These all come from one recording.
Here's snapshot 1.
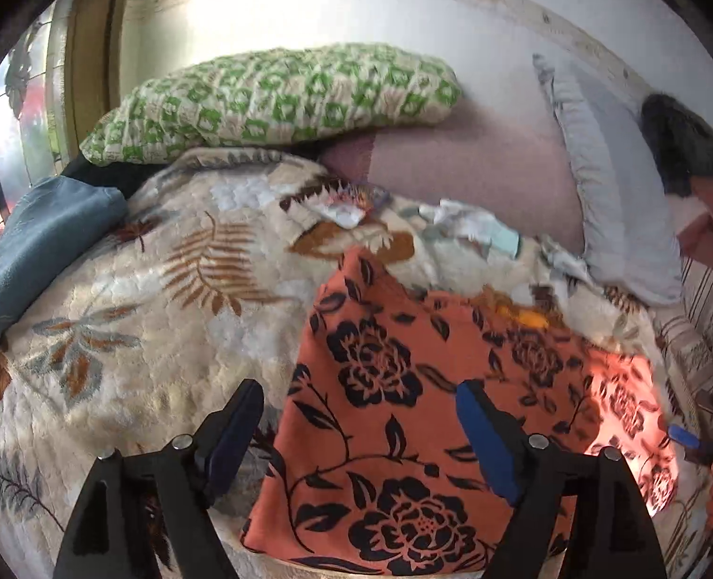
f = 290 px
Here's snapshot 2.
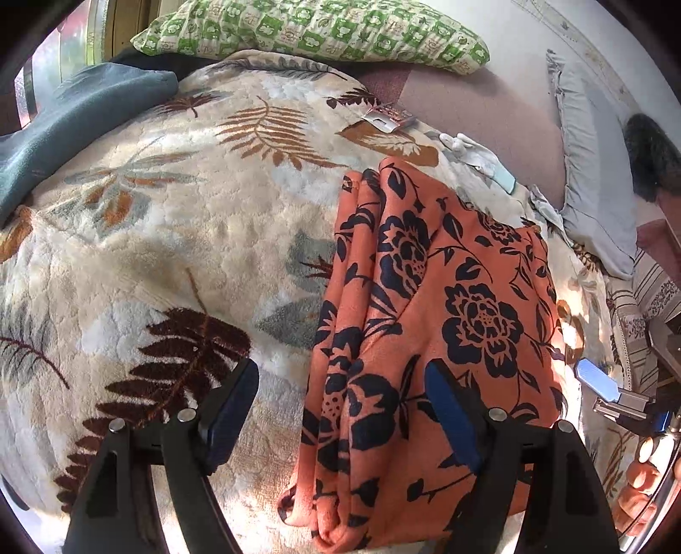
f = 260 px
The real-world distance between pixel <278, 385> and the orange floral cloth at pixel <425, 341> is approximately three inches.
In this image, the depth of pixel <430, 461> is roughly four inches.
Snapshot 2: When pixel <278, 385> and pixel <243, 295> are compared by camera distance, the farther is pixel <243, 295>.
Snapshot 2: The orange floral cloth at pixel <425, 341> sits five inches from the camera.
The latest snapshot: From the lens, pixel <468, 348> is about five inches away.
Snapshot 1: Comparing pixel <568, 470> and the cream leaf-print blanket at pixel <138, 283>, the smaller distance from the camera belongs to pixel <568, 470>.
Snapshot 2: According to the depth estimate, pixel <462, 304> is six inches from the camera.
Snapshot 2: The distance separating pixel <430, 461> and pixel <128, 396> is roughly six inches.
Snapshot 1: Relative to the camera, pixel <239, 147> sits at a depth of sixteen inches.
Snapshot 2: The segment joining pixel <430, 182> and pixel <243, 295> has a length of six inches.
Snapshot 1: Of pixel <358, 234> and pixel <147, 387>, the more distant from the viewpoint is pixel <358, 234>.
